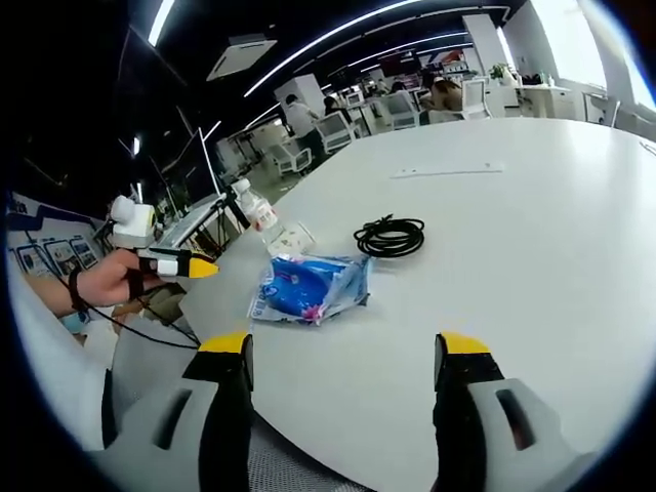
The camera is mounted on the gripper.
Is point (359,288) at a shallower depth than point (302,244)? (Y/N)
Y.

Tell me the distance from the viewpoint to point (226,305). (Unit: cm)
39.7 cm.

Point (243,339) — depth? (Unit: cm)
9.2 cm.

What distance is point (330,377) from the camera at? (Unit: cm)
20.6 cm.

Now determine: point (223,259) or point (426,312), which is farther from the camera?
Point (223,259).

How far is point (226,305) away from point (426,312)? (Unit: cm)
38.2 cm.

